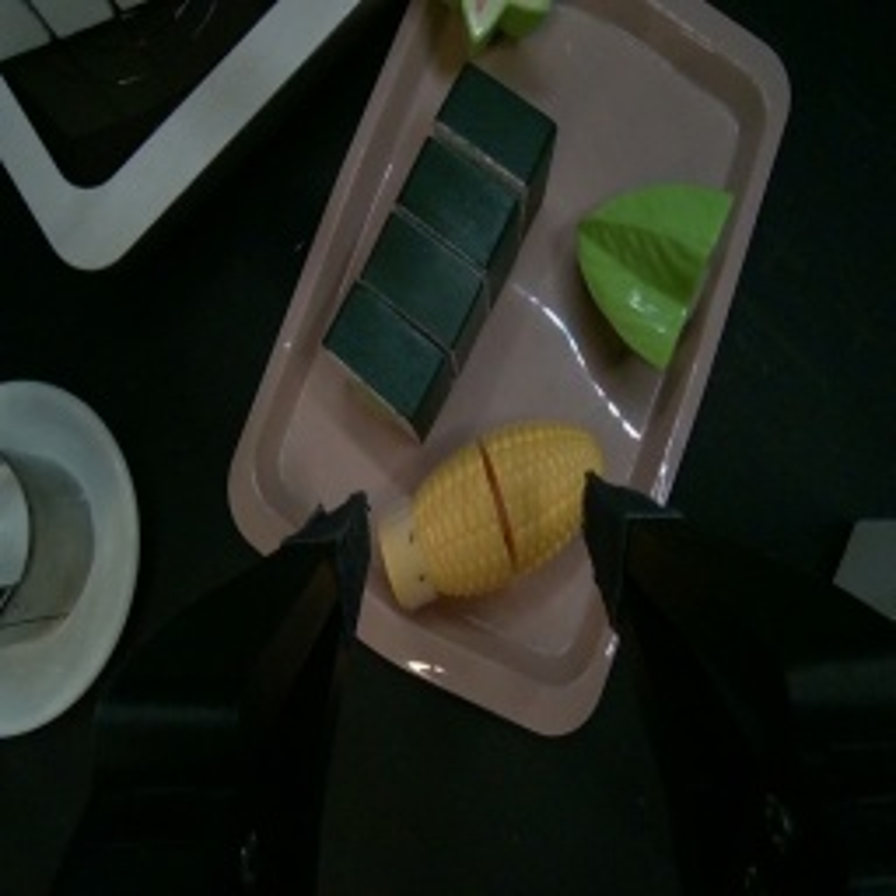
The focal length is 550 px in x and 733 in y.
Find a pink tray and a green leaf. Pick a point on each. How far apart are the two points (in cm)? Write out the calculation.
Pink tray: at (719, 89), depth ≈ 21.8 cm
Green leaf: at (656, 239), depth ≈ 18.2 cm
Offset across the image ≈ 6.8 cm
Depth offset = 21.8 − 18.2 = 3.6 cm
Total distance = √(offset across the image² + depth offset²) = √(6.8² + 3.6²) = 7.7 cm
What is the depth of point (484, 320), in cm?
20.5
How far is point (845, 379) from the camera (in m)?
0.208
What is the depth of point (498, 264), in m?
0.185
